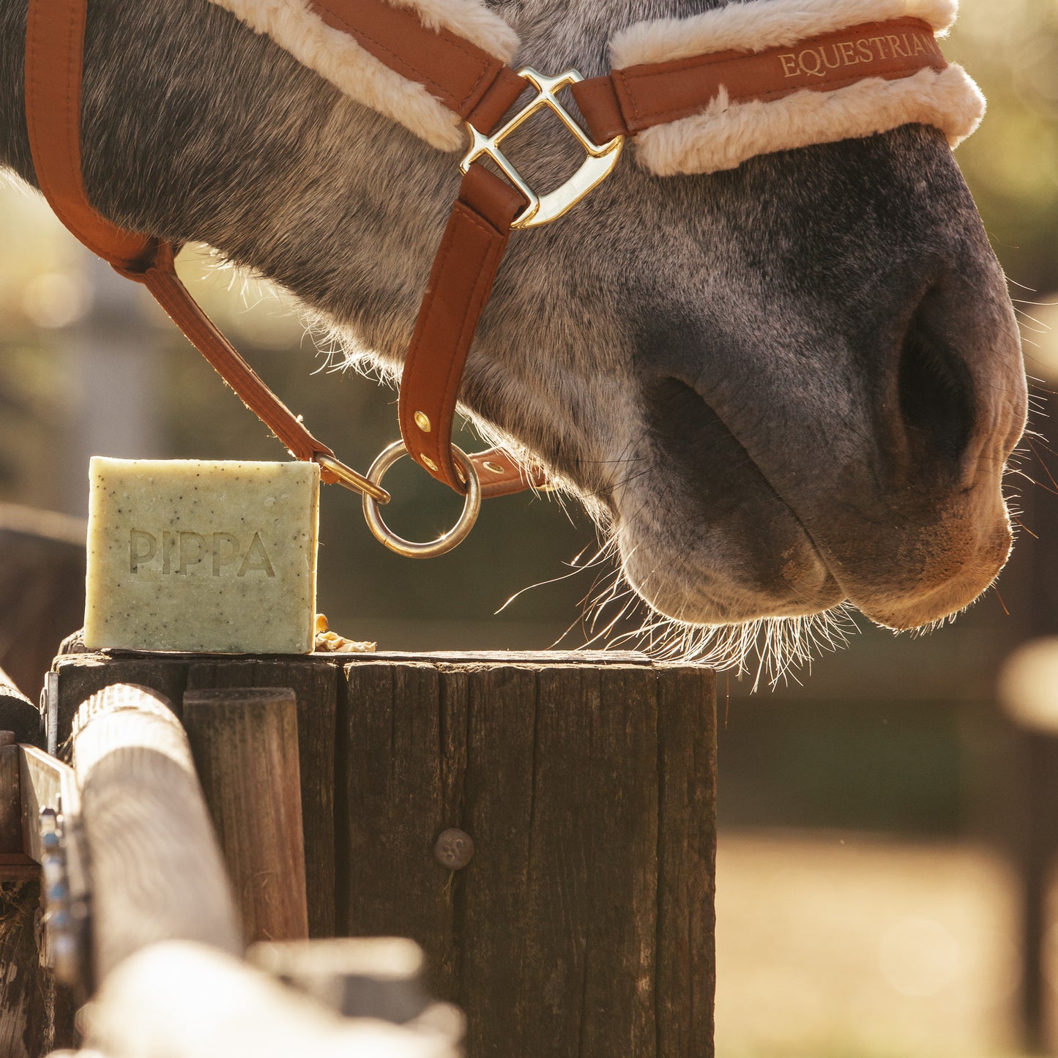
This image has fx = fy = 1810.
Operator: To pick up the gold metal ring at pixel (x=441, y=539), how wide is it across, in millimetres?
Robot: ~48mm
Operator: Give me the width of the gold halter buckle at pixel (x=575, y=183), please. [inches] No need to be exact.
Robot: ~2in
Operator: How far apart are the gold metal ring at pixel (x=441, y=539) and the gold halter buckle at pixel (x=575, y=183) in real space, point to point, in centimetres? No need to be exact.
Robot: ~15cm
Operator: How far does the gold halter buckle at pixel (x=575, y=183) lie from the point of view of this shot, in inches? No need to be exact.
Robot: ~28in
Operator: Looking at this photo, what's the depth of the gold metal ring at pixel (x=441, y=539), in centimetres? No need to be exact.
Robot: ~74cm
